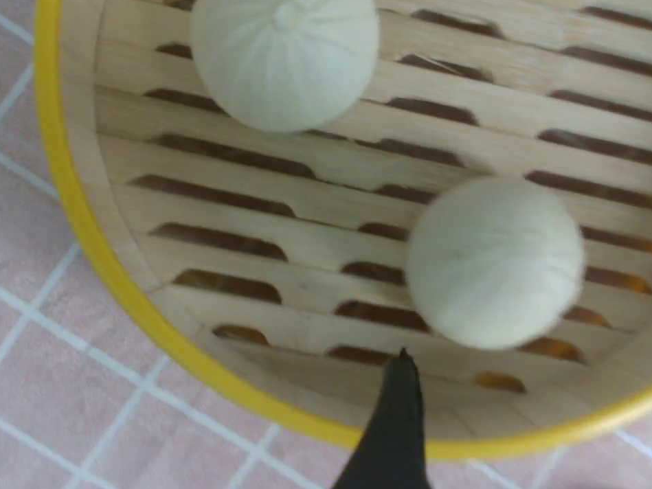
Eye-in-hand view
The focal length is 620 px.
Let me know the depth of the point at (272, 213). [inches] A rough figure will do. Digits only. Answer: 7
distance from the point at (272, 213) to the point at (416, 113) in inches? A rough figure will do. Digits only. Answer: 2
Can you tell if the point at (345, 411) is more than 3 in away from the camera? (Y/N) Answer: Y
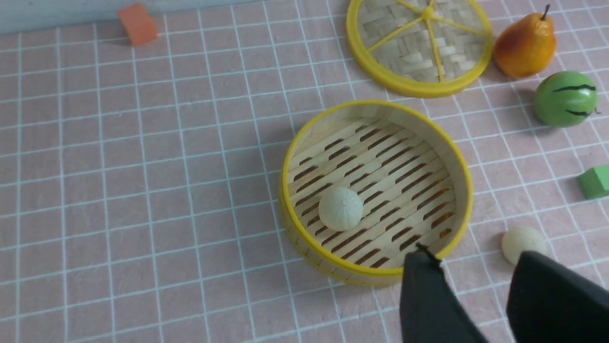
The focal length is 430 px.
Let me know the depth of the point at (11, 145). [inches] A rough figure will do. Digits only. Answer: 21
distance from the point at (364, 84) to the point at (11, 145) in inches? A rough figure will do. Digits only. Answer: 19
Can you tell if the point at (272, 294) is more than 30 in away from the camera? (Y/N) Answer: N
